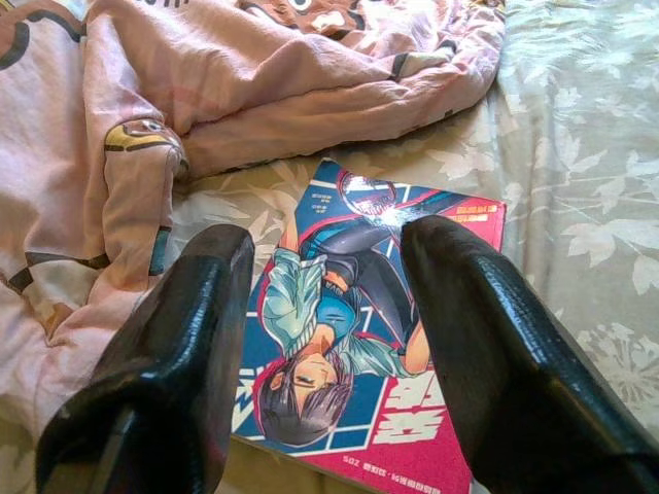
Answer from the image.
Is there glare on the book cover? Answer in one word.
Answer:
Yes
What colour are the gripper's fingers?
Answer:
The gripper's fingers are black.
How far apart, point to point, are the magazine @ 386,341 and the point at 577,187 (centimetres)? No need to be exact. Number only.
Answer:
20
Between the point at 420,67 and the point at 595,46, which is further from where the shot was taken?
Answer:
point at 595,46
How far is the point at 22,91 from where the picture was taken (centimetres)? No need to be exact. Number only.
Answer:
31
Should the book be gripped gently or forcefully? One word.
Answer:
Gently
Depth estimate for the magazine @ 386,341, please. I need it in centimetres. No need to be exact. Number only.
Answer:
24
